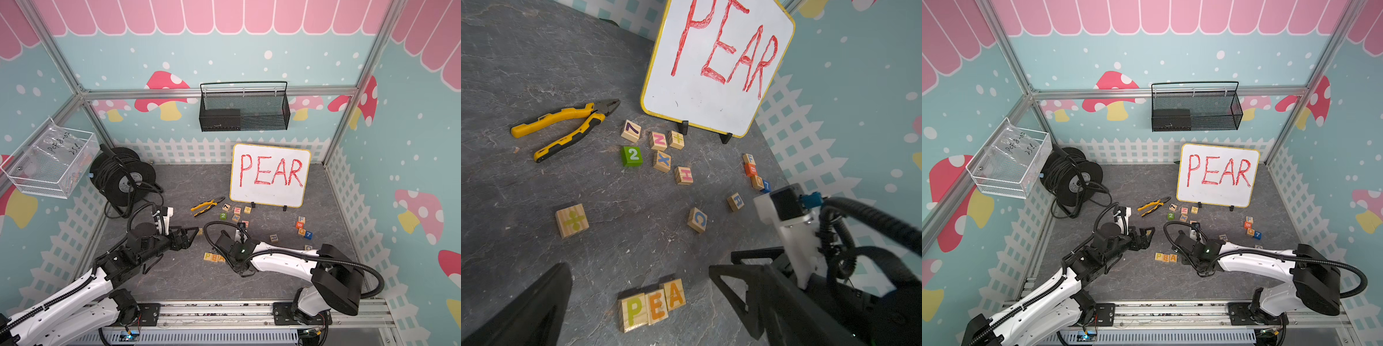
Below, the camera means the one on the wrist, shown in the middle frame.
* **the division-sign block @ column 572, row 220 left/right of gripper:** Left.
* **TCP approach distance the division-sign block @ column 572, row 220:** 119 millimetres.
